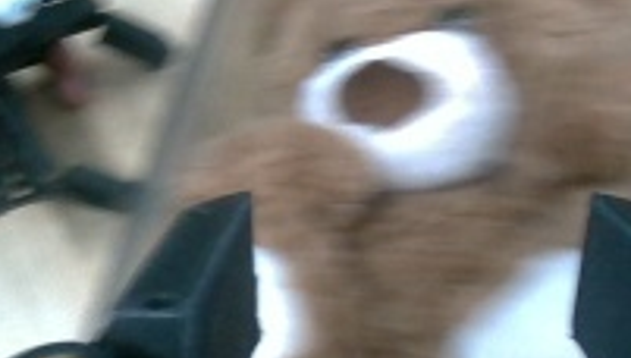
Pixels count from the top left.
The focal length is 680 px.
1. The surface at column 183, row 7 or the surface at column 356, row 174: which one is farther away from the camera? Reply in plain English.
The surface at column 183, row 7 is farther.
2. Range to the surface at column 481, row 58? No need to be exact. Reply in plain English.
21 cm, roughly.
3. The surface at column 532, row 64 or the surface at column 120, row 218, farther from camera? Reply in plain English.
It's the surface at column 120, row 218.
4. Give the depth of the surface at column 541, row 161 relative to the camera. No need to be exact. Reply in plain English.
Its depth is about 19 cm.
5. What's the as-the-crow-flies distance from the surface at column 532, row 64 to the surface at column 120, row 218? No need to be exact. Reply in plain English.
Somewhere around 22 cm.
6. Need depth of the surface at column 76, row 215 from the camera. No need to be exact. Reply in plain English.
The camera is 35 cm from the surface at column 76, row 215.
7. How far is the surface at column 541, row 161 from the surface at column 76, row 215? No need to be exact. Reply in plain English.
About 25 cm, straight-line.
8. Please estimate how far the surface at column 356, row 174 lies from the surface at column 481, row 58. No need to be exact. Reply in plain English.
The distance is about 5 cm.
